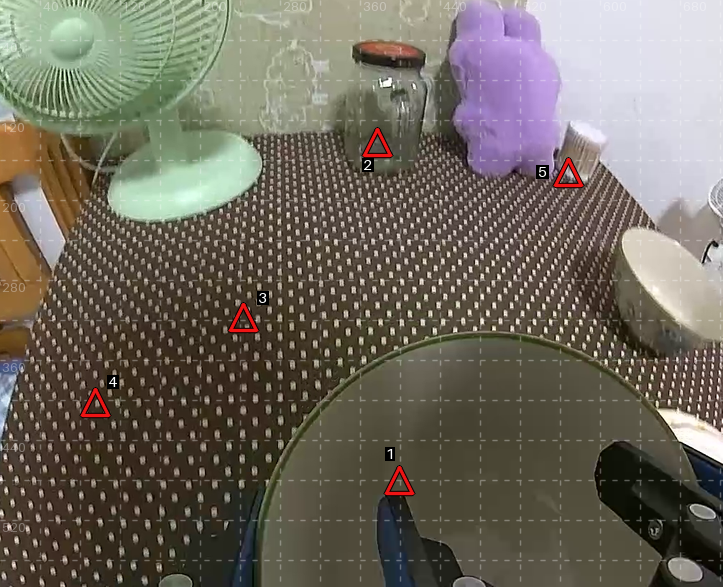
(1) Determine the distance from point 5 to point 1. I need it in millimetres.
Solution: Roughly 533 mm
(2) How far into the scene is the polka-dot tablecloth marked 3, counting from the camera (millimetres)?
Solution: Roughly 319 mm
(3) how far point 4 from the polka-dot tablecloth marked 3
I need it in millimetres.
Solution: Roughly 125 mm
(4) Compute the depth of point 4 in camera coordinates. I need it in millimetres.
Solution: Roughly 258 mm
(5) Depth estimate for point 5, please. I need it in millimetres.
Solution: Roughly 535 mm
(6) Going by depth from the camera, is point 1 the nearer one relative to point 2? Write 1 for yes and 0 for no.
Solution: 1
